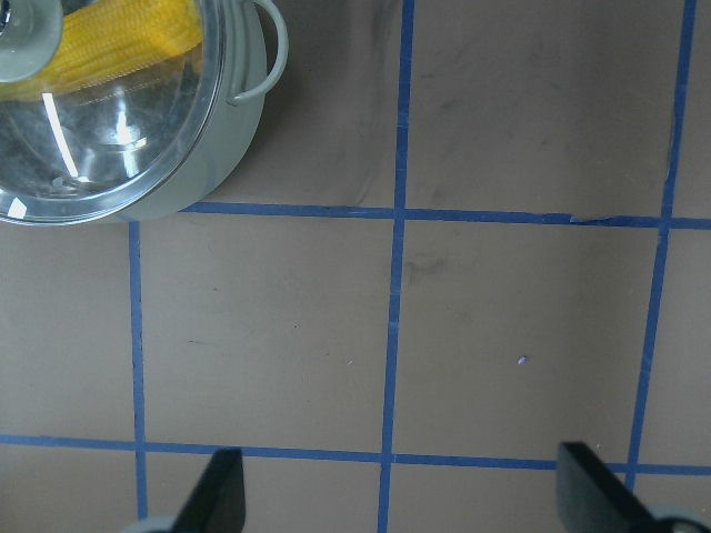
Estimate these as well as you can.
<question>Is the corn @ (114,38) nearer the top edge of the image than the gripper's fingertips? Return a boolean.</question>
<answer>True.</answer>
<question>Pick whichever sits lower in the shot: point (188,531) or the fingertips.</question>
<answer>Point (188,531).</answer>
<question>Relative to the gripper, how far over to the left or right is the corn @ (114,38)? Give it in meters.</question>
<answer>Left by 0.183 meters.</answer>
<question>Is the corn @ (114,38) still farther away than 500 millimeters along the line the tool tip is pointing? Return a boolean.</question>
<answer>False</answer>
